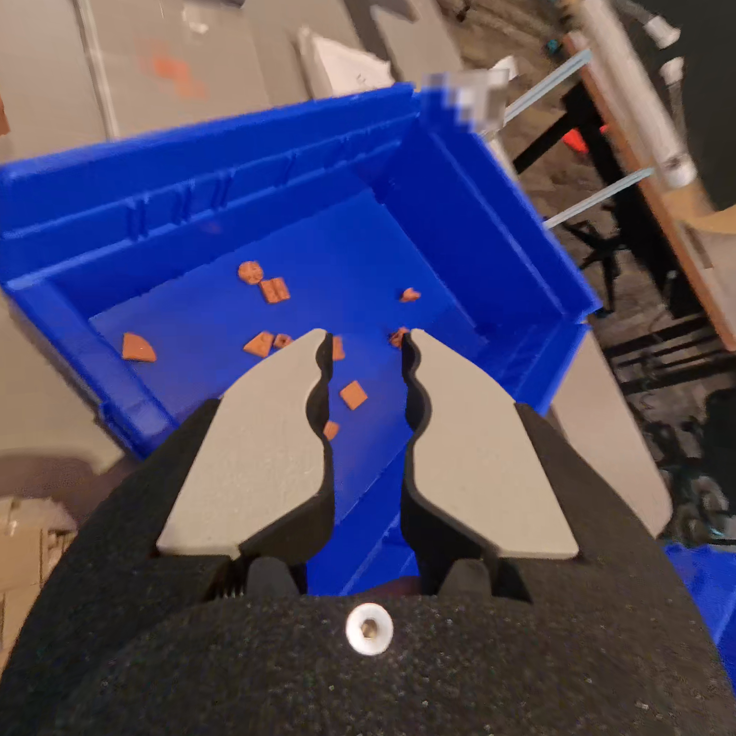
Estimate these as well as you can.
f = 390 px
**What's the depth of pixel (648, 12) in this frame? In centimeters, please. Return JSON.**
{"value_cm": 33.7}

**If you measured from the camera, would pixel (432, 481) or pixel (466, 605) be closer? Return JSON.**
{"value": "pixel (466, 605)"}

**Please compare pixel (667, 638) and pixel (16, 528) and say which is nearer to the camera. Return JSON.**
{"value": "pixel (667, 638)"}

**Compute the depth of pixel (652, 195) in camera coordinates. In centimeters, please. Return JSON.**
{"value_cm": 125.7}

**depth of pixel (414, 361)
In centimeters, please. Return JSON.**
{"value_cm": 11.2}

